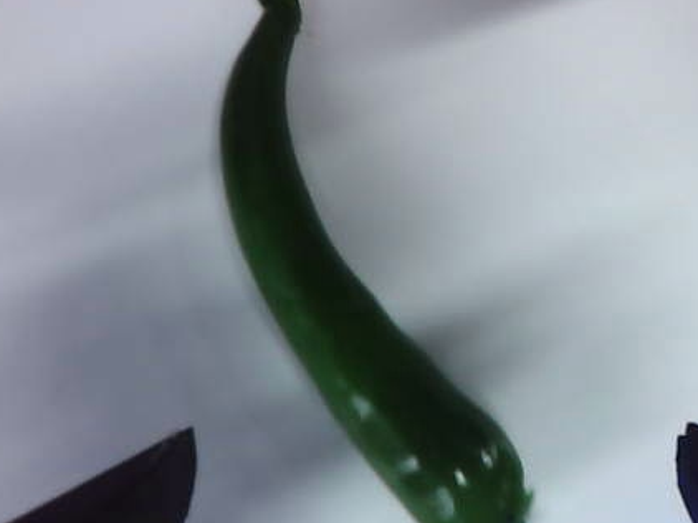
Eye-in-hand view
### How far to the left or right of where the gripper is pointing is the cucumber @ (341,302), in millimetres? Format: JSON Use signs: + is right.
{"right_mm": -23}

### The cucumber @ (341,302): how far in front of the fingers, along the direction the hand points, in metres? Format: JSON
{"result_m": 0.054}

